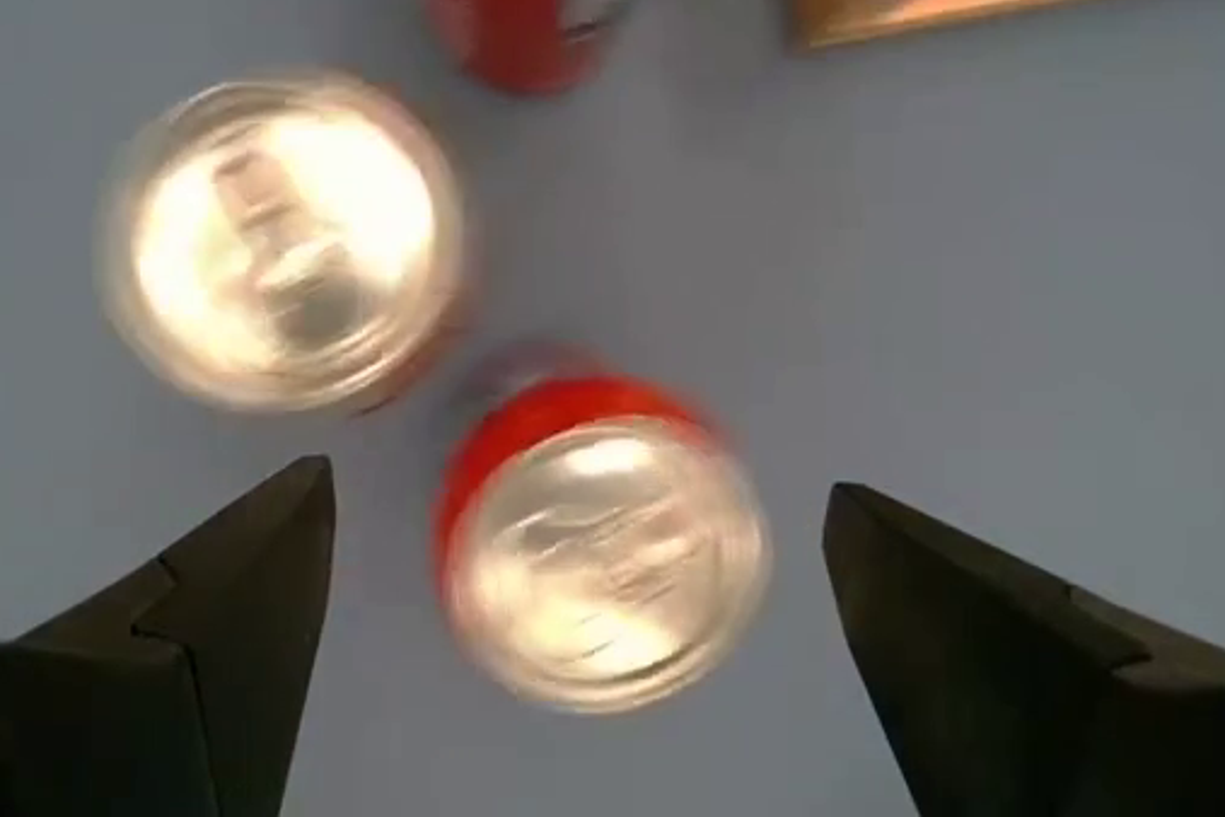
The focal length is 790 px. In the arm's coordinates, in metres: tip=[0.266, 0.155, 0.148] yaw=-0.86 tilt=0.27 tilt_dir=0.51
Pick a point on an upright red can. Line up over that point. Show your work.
Upright red can: at (595, 540)
Spot straight below the gripper: (580, 466)
Gap right in the picture ≈ 0.003 m
Gap up in the picture ≈ -0.015 m
Picture right, in the arm's axes = (cos(yaw), sin(yaw)) = (cos(-0.86), sin(-0.86)) = (0.652, -0.758)
Picture up, in the arm's axes = (-sin(yaw), cos(yaw)) = (0.758, 0.652)
Move = gap right · picture right + gap up · picture up = 0.003 · (0.652, -0.758) + (-0.015) · (0.758, 0.652) = (-0.009, -0.012) m
Target = tip + move = (0.266, 0.155) + (-0.009, -0.012) = (0.257, 0.143) m
Length of the move = √((-0.009)² + (-0.012)²) = 0.015 m
Already lined up (within 0.02 m)? 0.015 < 0.02, so yes
